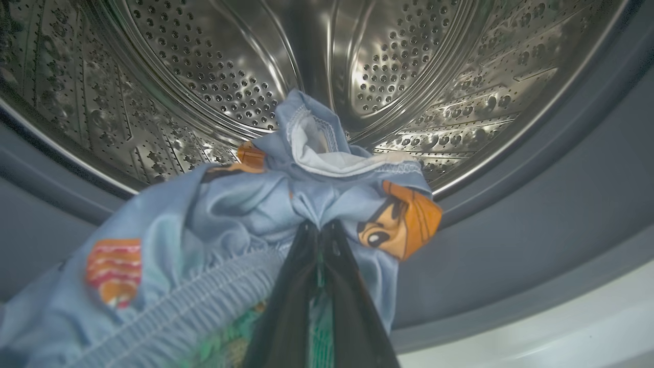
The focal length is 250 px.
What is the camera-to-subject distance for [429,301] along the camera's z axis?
0.13 meters

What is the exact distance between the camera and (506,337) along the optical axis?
140 mm

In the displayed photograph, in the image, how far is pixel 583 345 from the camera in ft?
0.45

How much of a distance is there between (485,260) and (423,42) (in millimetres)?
335

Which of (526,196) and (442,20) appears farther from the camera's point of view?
(442,20)

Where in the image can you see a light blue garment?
(246, 213)

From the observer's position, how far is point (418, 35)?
33.8 centimetres

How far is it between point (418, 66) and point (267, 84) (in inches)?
8.78

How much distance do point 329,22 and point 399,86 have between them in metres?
0.14

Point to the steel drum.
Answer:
[214,66]

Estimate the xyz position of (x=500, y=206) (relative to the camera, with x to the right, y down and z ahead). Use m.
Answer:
(0.091, 0.005, 0.130)

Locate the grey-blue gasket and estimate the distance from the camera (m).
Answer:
(537, 204), 0.117 m

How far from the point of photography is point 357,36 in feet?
1.12

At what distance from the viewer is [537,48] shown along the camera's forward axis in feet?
0.88

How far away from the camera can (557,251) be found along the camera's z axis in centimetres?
10.4

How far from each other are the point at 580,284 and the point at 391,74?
0.35 m

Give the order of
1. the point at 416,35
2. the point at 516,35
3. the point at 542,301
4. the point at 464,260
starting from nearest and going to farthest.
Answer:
the point at 542,301 → the point at 464,260 → the point at 516,35 → the point at 416,35

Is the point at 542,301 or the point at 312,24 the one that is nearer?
the point at 542,301

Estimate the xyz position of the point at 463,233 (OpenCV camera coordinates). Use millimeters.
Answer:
(75, 20, 137)

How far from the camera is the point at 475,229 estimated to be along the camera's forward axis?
13.4cm
